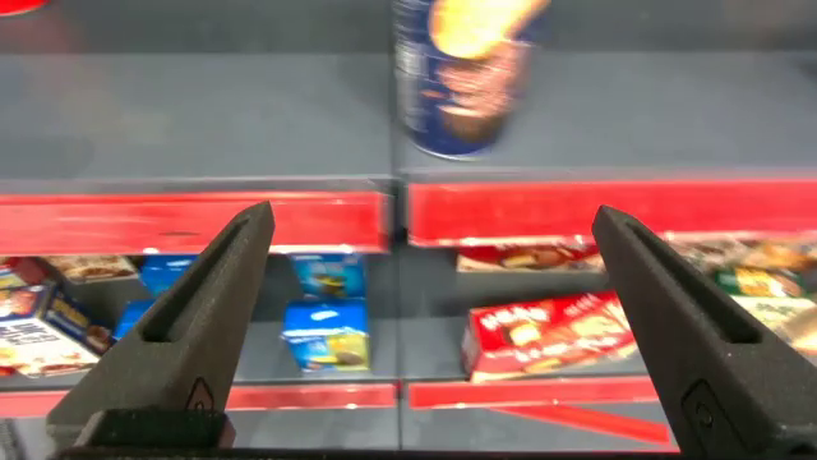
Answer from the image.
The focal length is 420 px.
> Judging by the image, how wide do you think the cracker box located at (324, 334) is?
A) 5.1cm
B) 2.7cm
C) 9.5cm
C
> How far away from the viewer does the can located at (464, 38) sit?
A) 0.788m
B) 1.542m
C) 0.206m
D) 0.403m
C
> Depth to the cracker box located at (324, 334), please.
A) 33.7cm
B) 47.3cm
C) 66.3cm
B
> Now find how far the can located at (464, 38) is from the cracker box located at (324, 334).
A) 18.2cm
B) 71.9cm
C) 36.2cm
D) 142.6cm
C
